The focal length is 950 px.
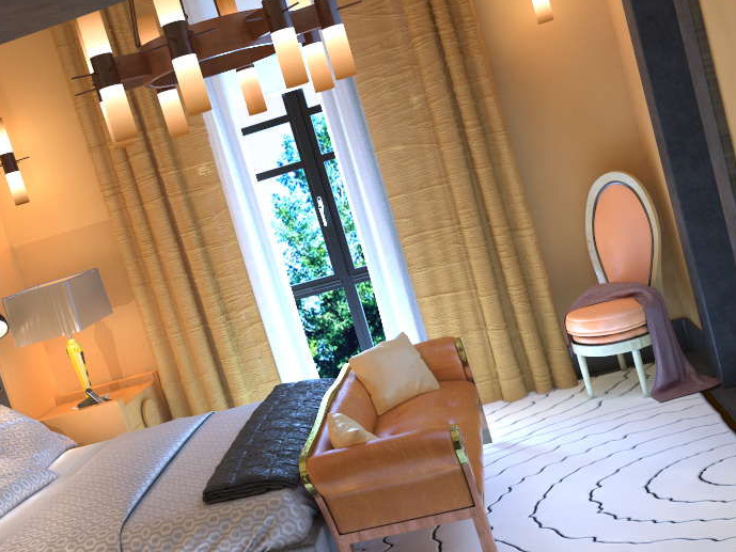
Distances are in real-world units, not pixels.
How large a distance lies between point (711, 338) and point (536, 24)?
6.54 ft

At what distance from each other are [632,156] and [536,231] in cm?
68

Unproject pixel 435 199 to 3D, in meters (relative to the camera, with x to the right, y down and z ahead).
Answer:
(0.39, -0.44, 5.52)

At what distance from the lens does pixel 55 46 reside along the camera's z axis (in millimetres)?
5732

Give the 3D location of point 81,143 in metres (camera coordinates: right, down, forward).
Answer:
(-1.78, -0.83, 5.82)

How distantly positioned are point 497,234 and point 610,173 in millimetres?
700

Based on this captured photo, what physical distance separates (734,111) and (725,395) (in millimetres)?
1794

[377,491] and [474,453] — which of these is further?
[474,453]

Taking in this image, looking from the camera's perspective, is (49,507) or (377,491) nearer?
(377,491)

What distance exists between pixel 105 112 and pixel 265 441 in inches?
59.6

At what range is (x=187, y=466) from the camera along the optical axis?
13.5 feet

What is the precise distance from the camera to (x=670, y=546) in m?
3.43

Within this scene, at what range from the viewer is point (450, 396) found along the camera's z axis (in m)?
4.63

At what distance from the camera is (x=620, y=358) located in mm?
5529

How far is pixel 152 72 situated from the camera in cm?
356

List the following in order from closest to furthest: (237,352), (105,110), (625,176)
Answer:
(105,110) < (625,176) < (237,352)

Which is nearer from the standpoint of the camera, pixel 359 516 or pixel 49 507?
pixel 359 516

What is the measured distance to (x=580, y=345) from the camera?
5.12 meters

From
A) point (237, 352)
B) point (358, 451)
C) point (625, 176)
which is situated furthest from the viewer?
point (237, 352)

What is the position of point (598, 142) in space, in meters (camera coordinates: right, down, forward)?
(1.31, -0.76, 5.51)

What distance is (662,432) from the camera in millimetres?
4481

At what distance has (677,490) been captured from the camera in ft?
12.6

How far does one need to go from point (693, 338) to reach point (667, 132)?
53.7 inches
